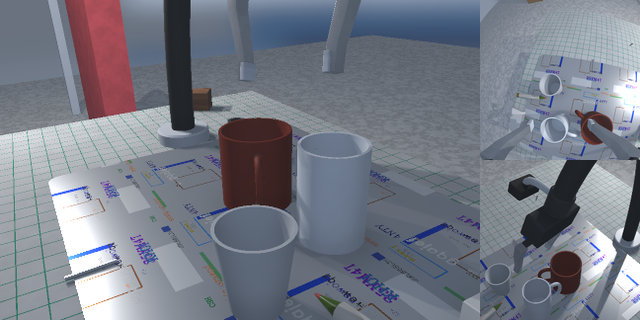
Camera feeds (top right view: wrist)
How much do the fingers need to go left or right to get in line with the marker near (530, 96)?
left: 0.11 metres
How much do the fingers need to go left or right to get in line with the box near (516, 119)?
left: 0.18 metres
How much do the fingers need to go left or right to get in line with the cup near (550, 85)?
left: 0.04 metres
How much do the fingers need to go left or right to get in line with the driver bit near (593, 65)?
right: 0.13 metres
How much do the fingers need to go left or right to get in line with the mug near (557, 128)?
left: 0.01 metres
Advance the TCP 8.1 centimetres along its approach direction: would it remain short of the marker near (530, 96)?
yes
